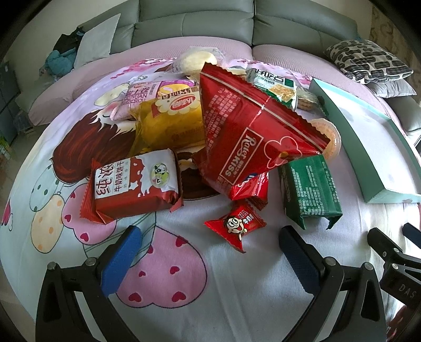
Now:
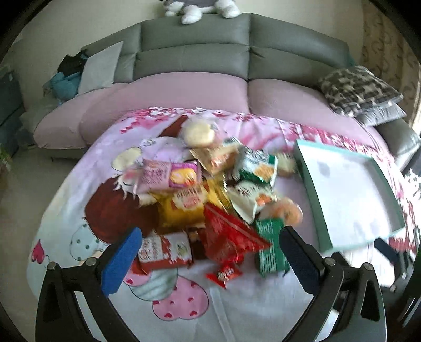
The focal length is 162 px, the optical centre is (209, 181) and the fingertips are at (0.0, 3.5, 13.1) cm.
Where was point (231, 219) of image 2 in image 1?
[252, 92]
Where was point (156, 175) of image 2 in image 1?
[140, 93]
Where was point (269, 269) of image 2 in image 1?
[313, 211]
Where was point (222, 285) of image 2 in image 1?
[234, 243]
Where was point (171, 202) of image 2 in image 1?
[152, 108]
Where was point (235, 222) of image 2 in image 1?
[260, 97]
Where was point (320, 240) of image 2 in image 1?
[362, 182]
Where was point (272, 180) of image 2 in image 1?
[293, 101]
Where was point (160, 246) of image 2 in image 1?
[128, 172]
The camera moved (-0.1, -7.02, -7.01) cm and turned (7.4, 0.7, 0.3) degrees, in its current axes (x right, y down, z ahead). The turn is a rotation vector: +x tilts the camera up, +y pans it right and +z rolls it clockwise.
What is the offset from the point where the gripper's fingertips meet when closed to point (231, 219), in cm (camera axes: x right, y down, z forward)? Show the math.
Match in image 1: (252, 92)
Lens distortion: too large to triangulate
Depth ≈ 14.4 cm
Right of the camera = (x - centre x) × depth / focal length = (231 - 209) × 14.4 / 162 = 2.0 cm
Down from the camera = (y - centre y) × depth / focal length = (219 - 181) × 14.4 / 162 = 3.4 cm
Offset = (right, down, depth) - fingertips = (2.0, 3.4, 14.4) - (0.0, 3.5, 13.1) = (2.0, -0.1, 1.3) cm
Is that point where the fingertips would close? maybe
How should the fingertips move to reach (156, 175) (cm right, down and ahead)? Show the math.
Match in image 1: (140, 93)
Lens distortion: too large to triangulate
Depth ≈ 23.3 cm
Right of the camera ≈ -8.0 cm
Down from the camera ≈ -0.8 cm
Offset = (right, down, depth) - fingertips = (-8.0, -0.8, 23.3) - (0.0, 3.5, 13.1) = (-8.0, -4.3, 10.2) cm
Is that point where the fingertips would close? no
